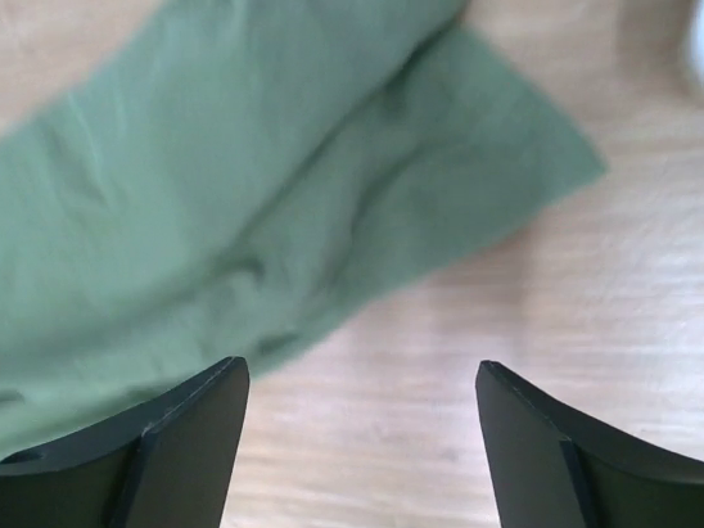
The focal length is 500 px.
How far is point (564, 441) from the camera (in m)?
0.084
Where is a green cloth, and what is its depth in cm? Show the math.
Location: (272, 161)
Edges: (127, 46), (300, 351)
Apparent span = sqrt((300 - 127)**2 + (351 - 46)**2) = 351 px
Physical span ~ 16.3 cm
Distance = focal length * physical span / apparent span = 500 * 16.3 / 351 = 23.2 cm
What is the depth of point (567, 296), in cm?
19.6
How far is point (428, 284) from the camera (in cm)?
21.3
